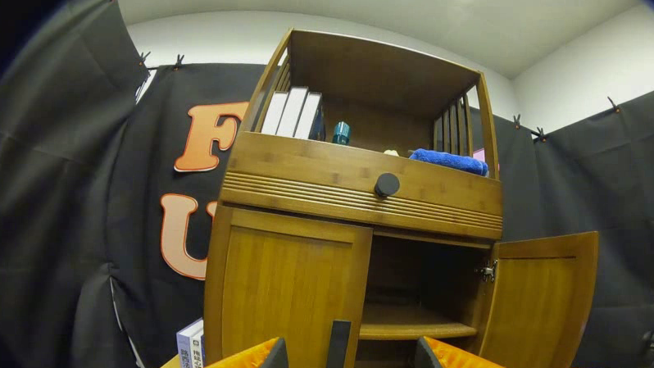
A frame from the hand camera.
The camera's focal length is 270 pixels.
Depth of the point at x=473, y=171 minus depth of the point at x=283, y=319? Round it. Write numbers in words.
=> twelve centimetres
The point at x=184, y=132: more than 50 centimetres from the lens or not? Yes or no?
=> yes
Depth of the point at x=396, y=90 from the viewer? Round it. Write numbers in words.
=> eighty-three centimetres
How far does the point at x=283, y=319 sit from the point at x=396, y=90? Round it. Write numbers in words.
=> eighty-two centimetres
